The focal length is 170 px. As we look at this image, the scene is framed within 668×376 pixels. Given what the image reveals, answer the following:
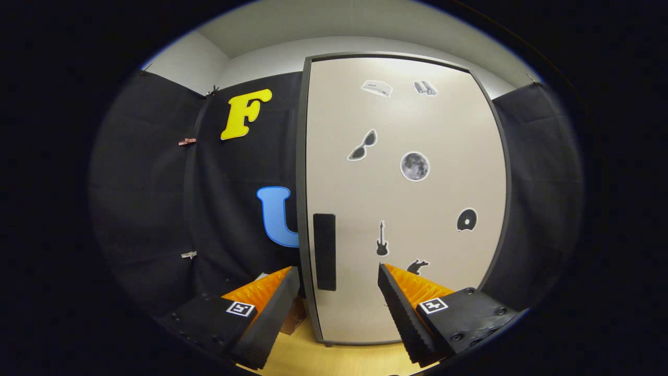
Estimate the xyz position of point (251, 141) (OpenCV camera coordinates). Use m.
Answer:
(-0.392, -0.274, 0.667)

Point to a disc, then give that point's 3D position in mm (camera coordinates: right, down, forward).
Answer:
(466, 220), at (202, 46, 211)

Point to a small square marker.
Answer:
(240, 308)

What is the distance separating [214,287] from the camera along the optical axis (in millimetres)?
678

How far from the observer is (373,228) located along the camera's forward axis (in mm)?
235

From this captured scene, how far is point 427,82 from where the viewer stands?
20.7cm

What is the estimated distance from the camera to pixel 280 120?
66.0 centimetres

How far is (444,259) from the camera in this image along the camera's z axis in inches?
8.69

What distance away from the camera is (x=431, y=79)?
0.675 feet

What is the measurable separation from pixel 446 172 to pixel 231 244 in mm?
901

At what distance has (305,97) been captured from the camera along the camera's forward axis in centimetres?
24.0

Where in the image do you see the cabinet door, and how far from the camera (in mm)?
(443, 183), 216 mm

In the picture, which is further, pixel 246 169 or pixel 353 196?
pixel 246 169

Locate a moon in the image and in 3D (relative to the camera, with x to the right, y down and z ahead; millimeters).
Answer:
[415, 167], at (108, -44, 221)

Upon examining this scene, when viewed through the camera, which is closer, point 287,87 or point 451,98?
point 451,98

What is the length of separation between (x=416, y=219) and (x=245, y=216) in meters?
0.710

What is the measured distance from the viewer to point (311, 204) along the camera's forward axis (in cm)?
24.4

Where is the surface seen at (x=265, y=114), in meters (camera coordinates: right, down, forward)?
(-0.336, -0.425, 0.658)

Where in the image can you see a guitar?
(380, 242)

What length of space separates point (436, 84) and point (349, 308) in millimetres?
497

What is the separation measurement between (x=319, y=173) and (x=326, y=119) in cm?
9.5

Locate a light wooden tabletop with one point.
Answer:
(334, 357)
